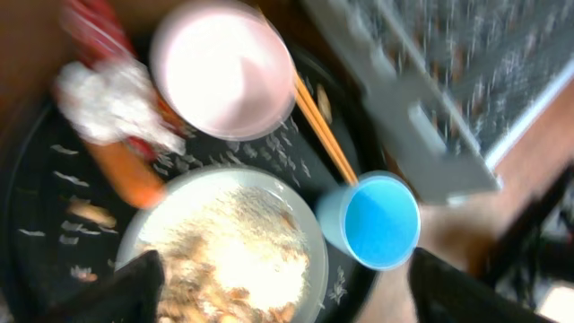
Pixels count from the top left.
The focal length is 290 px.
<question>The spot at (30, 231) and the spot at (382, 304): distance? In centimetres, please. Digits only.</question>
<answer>35.0</answer>
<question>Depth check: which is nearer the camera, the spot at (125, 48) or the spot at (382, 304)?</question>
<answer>spot at (125, 48)</answer>
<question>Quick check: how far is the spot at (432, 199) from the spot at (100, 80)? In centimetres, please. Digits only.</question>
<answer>36.2</answer>
